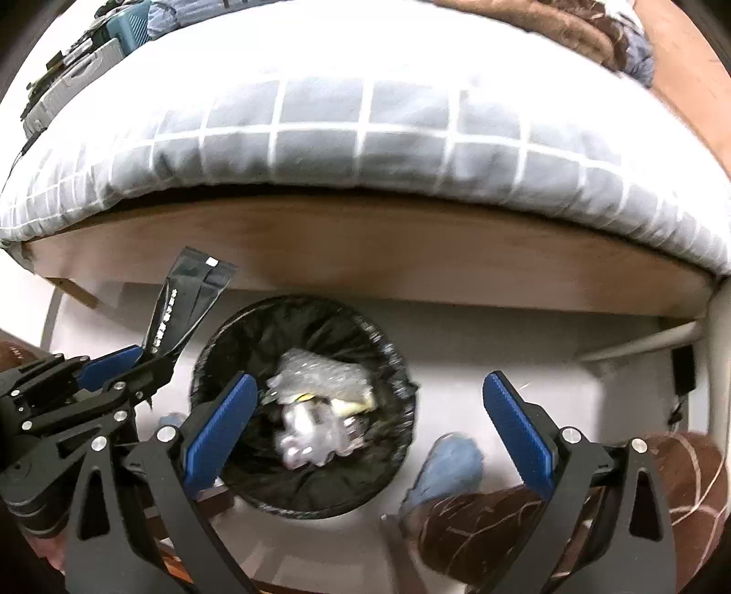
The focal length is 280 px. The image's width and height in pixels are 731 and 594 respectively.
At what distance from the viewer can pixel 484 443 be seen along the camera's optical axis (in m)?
0.505

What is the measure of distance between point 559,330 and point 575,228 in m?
0.523

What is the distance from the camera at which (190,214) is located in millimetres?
210

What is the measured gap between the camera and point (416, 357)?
575 millimetres

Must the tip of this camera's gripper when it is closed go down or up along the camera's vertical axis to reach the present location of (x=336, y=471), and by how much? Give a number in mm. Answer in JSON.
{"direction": "down", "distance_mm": 228}

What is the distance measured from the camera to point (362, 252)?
259 millimetres

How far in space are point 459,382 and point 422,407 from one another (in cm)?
9.6

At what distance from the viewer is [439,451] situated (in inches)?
18.78

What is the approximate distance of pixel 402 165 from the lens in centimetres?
14.5

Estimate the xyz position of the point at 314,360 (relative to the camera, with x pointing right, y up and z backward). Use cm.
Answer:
(-9.0, -9.7, -41.9)

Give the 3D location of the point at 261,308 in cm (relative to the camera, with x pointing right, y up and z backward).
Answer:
(-14.4, -1.4, -34.4)

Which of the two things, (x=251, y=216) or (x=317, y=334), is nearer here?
(x=251, y=216)

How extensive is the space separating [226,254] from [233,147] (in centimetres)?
16.2

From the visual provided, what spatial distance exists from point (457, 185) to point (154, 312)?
0.225m

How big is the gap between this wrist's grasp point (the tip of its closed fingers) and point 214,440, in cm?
7.8

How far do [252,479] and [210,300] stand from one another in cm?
26.8

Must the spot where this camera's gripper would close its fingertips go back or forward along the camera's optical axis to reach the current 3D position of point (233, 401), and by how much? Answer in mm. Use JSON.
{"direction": "back", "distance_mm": 40}

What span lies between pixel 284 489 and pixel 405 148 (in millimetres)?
393

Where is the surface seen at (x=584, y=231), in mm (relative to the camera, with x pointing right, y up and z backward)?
(189, 59, -195)

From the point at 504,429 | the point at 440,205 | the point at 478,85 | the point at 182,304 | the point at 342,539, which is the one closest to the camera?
the point at 504,429

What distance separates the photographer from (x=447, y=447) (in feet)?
1.572

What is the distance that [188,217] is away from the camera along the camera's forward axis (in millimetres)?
213

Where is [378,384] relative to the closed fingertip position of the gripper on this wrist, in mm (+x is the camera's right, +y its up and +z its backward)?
(6, -80, -236)

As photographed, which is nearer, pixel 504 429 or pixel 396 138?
pixel 504 429

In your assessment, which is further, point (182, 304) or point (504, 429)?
point (182, 304)

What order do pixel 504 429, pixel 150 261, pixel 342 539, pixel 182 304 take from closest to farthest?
pixel 504 429 → pixel 182 304 → pixel 150 261 → pixel 342 539

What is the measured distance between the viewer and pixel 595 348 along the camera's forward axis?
0.568m
